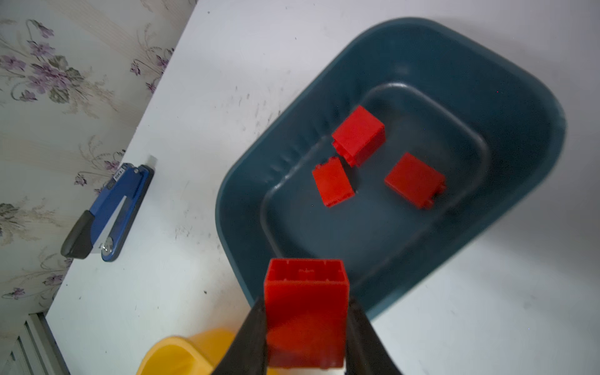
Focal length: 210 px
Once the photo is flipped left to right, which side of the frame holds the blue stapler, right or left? right
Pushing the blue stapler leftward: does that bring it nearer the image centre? no
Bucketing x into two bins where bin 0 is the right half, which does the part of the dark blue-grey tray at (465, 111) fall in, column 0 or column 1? column 0
